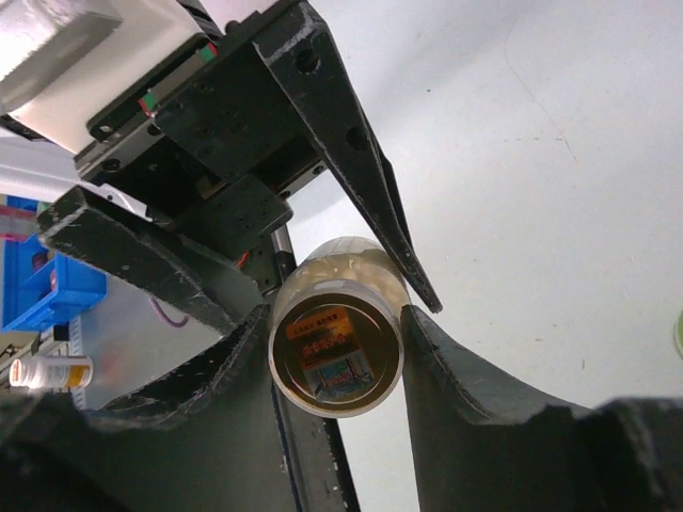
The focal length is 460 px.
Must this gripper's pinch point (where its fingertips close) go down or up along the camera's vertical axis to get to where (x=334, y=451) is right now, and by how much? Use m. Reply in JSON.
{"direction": "down", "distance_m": 0.184}

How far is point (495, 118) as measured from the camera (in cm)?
44.0

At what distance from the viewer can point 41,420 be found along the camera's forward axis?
0.03 metres

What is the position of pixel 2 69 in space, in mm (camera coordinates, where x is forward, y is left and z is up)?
(96, 71, 39)

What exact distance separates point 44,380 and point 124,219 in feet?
2.27

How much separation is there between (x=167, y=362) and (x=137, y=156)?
55.9 cm

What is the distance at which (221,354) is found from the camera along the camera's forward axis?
9.4 centimetres

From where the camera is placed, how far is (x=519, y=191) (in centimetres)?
41.4

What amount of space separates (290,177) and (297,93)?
0.240ft

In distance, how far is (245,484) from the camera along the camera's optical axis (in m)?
0.06

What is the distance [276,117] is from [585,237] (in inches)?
12.20

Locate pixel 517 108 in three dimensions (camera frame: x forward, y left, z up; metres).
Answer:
(0.430, -0.165, 0.139)

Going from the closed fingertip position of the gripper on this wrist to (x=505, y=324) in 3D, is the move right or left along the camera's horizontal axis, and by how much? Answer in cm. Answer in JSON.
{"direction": "right", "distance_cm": 14.4}

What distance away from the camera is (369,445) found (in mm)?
450

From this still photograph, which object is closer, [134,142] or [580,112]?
[134,142]

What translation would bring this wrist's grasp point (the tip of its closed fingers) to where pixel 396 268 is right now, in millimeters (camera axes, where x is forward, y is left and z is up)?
(23, -21, 13)

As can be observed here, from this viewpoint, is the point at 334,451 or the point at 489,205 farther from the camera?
the point at 334,451

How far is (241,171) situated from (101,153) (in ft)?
0.16

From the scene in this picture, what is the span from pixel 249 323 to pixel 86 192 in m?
0.07

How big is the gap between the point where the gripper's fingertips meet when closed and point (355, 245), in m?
0.03

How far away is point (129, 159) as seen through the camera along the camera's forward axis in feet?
0.50

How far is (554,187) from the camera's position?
0.40m

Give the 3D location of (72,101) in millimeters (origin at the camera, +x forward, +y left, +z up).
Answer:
(137, 81, 46)

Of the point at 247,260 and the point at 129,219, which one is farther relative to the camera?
the point at 247,260

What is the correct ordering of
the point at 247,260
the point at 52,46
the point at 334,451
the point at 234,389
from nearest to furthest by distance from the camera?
the point at 234,389 < the point at 52,46 < the point at 334,451 < the point at 247,260

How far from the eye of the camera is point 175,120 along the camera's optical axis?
0.472 feet

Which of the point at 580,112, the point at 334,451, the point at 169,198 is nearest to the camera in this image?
the point at 169,198
